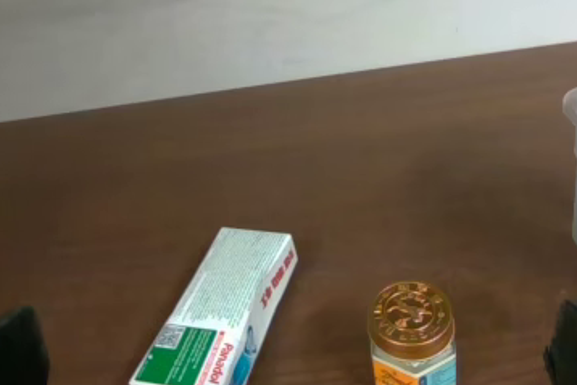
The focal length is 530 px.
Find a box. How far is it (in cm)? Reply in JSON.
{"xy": [189, 380], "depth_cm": 25.1}
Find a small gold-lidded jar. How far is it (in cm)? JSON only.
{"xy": [410, 313], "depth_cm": 24.1}
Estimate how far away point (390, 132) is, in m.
0.486
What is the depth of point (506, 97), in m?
0.509
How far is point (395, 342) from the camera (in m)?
0.231
